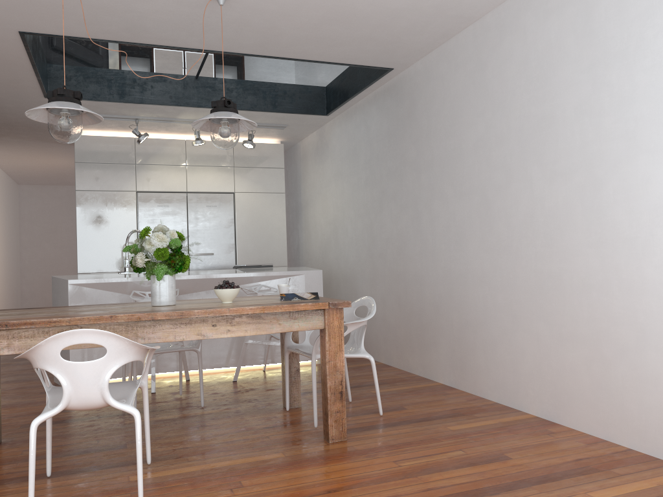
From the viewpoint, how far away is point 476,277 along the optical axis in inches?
153

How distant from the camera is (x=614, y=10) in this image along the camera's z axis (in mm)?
2775

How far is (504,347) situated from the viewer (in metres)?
3.61

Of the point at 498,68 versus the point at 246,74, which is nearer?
the point at 498,68

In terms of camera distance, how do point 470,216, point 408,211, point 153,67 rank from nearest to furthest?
point 470,216
point 408,211
point 153,67

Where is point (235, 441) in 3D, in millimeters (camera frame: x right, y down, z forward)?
(-515, 1031, 3074)

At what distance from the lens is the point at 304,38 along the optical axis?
4.01 metres

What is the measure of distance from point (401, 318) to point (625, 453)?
2368mm

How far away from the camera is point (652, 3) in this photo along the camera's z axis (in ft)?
8.46

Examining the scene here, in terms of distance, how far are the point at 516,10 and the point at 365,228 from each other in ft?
8.44

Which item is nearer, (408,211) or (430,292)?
(430,292)

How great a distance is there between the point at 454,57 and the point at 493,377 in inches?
87.5

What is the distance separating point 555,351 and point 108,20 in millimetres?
3352

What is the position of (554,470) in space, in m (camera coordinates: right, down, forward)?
(0.97, 0.97, 2.50)

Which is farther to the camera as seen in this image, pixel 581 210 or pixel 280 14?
pixel 280 14

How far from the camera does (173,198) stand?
264 inches

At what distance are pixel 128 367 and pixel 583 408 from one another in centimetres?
345

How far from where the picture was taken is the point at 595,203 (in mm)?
2910

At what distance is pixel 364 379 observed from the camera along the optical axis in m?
4.56

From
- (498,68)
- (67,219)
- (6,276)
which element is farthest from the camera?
(67,219)

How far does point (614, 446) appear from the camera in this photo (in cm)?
278

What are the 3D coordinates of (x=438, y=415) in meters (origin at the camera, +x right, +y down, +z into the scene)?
(0.64, 1.00, 3.45)

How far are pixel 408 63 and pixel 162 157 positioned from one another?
3.33 metres
